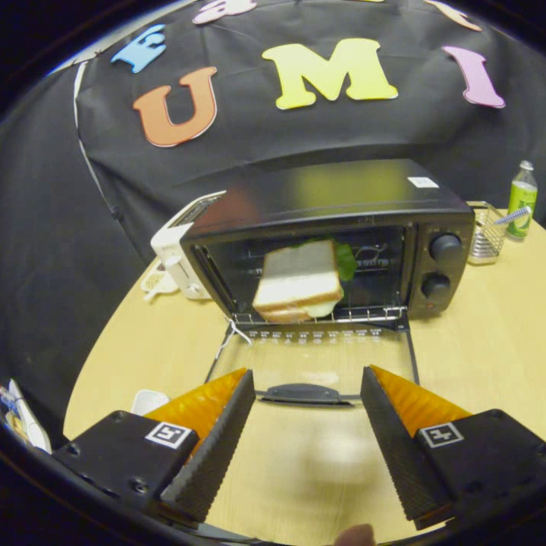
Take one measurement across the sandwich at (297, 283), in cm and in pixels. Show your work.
Actual size ≈ 10.5 cm
Opposite edges: (256, 290), (340, 276)
Size in pixels = sqrt((340 - 256)^2 + (290 - 276)^2) = 85 px
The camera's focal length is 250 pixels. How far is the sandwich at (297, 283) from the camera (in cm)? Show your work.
Distance from the camera = focal length * actual size / size in pixels = 250 * 10.5 / 85 = 30.9 cm
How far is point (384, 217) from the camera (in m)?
0.226
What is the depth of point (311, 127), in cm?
60.1
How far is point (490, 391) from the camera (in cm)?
21.6
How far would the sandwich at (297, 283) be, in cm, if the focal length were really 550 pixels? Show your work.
Distance from the camera = focal length * actual size / size in pixels = 550 * 10.5 / 85 = 67.9 cm
